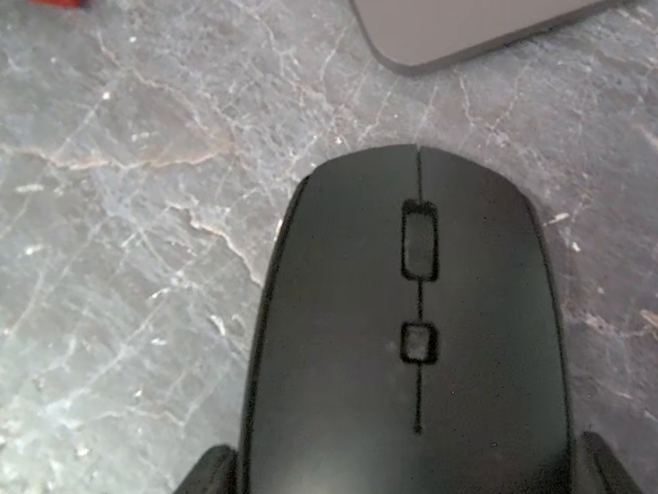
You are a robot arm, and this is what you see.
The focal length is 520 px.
When the spot at pixel (343,284) and the spot at pixel (101,410) are compared by camera distance, the farther is the spot at pixel (101,410).
The spot at pixel (85,5) is at a depth of one hundred thirty-five millimetres.
The camera sees the spot at pixel (68,16) at a depth of one hundred thirty-four millimetres.
